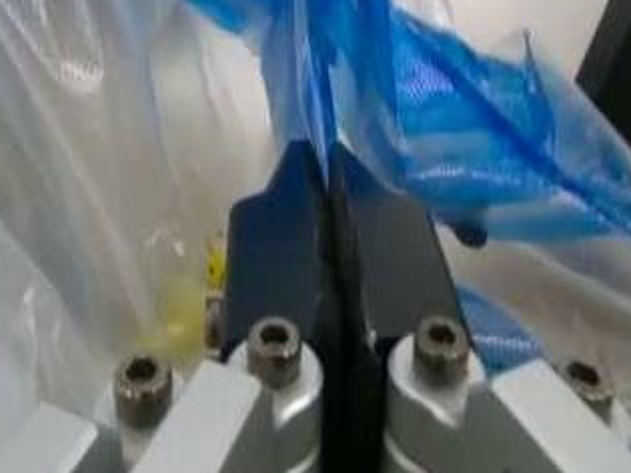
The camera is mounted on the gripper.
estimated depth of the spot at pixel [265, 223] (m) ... 0.116
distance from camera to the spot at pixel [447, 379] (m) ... 0.089
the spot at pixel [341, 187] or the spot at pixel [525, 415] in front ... spot at pixel [525, 415]
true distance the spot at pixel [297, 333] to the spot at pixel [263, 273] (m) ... 0.017
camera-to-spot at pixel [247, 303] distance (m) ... 0.099
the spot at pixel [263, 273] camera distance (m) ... 0.105
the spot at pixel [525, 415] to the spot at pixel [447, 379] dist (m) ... 0.015
